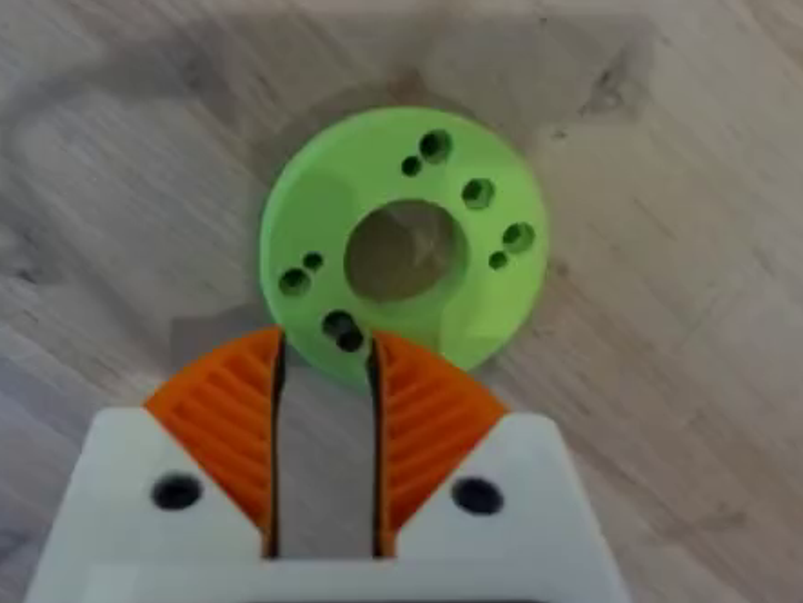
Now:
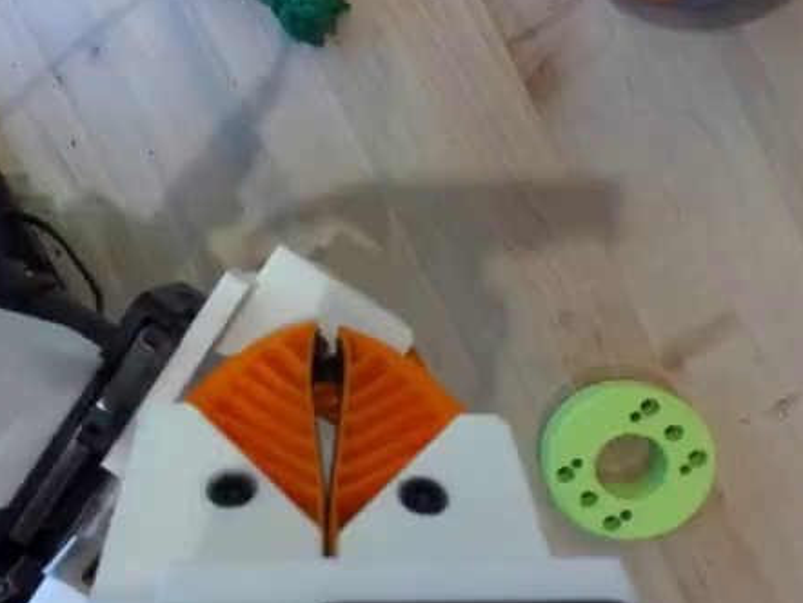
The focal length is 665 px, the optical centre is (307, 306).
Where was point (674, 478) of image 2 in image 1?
[482, 276]
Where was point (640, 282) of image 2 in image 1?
out of view
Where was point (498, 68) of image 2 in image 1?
out of view
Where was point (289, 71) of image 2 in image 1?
out of view
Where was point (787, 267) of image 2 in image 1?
out of view
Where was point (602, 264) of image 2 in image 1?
out of view
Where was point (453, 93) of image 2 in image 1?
out of view
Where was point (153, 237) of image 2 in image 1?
out of view
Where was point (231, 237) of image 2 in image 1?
out of view
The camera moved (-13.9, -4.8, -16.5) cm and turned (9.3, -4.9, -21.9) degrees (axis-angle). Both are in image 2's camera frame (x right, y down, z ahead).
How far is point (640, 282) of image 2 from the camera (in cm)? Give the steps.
Match in image 1: out of view, so can't triangulate
Depth by eye ~ 36.7 cm
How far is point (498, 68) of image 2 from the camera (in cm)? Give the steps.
Match in image 1: out of view, so can't triangulate
Depth by eye ~ 35.9 cm
